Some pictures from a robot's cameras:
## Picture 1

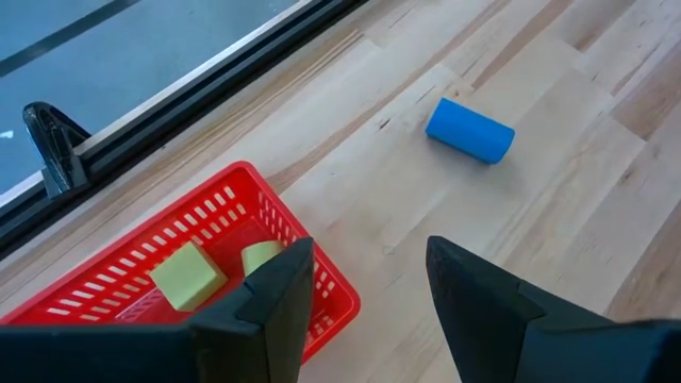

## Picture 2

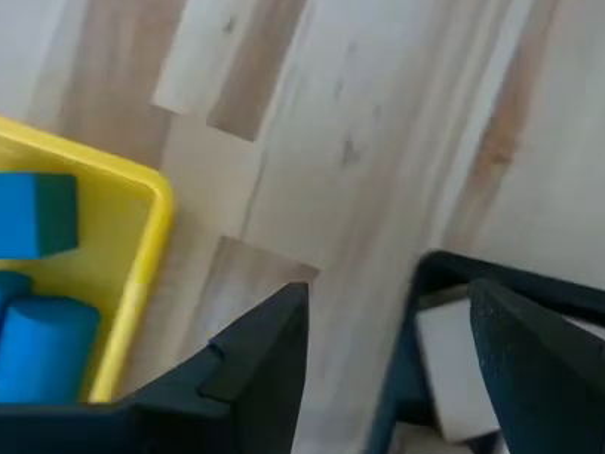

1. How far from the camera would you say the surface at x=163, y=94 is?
19.9 centimeters
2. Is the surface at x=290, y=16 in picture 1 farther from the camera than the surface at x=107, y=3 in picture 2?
yes
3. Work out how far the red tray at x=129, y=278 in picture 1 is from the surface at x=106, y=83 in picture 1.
144.8 centimeters
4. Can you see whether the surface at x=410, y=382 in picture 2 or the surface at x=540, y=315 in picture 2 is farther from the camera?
the surface at x=410, y=382 in picture 2
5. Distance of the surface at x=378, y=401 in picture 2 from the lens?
20.7 centimeters
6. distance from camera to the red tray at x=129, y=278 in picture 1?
21.2 centimeters
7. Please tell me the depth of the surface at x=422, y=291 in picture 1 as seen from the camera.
24.2 centimeters
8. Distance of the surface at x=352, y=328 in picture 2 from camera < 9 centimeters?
no
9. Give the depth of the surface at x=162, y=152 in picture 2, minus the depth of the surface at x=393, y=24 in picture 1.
-12.8 centimeters
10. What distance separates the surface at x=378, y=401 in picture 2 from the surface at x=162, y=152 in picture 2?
13.9 centimeters
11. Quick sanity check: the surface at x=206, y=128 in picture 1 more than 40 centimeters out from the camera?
no
